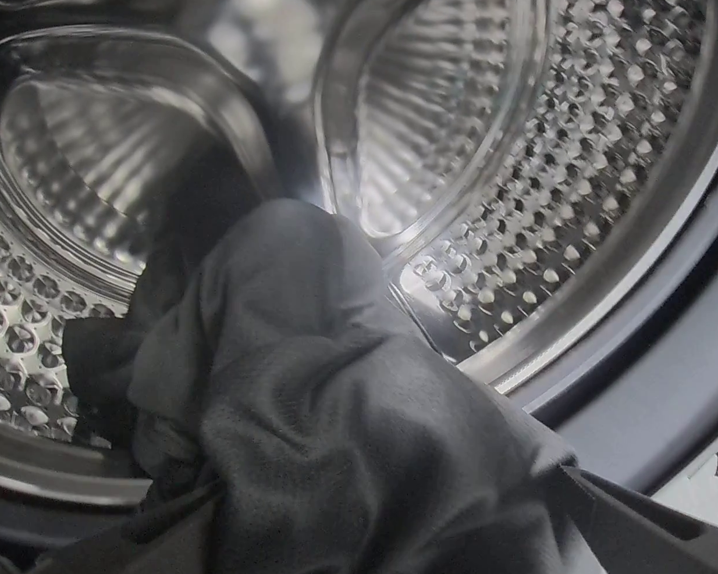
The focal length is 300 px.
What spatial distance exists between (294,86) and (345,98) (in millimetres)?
39

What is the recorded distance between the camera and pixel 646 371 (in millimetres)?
87

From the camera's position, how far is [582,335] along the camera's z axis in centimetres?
11.5

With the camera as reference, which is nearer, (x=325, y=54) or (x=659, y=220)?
(x=659, y=220)

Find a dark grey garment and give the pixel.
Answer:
(348,432)

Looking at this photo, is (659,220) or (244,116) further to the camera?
(244,116)

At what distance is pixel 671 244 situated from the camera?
0.09 m

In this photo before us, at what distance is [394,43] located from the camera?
0.651ft

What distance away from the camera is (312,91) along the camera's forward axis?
20.3 cm

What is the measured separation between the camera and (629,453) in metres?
0.08

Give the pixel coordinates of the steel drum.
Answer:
(526, 106)

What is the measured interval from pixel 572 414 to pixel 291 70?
0.27 m

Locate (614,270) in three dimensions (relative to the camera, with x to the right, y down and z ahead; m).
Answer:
(0.124, -0.012, 0.116)

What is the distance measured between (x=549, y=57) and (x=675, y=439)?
1.081 ft

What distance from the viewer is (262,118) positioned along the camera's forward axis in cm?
20.8

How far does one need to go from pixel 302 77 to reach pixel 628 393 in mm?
271

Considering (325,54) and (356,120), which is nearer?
(325,54)

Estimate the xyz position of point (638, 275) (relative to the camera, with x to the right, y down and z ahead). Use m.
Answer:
(0.126, -0.009, 0.102)

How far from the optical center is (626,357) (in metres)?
0.10
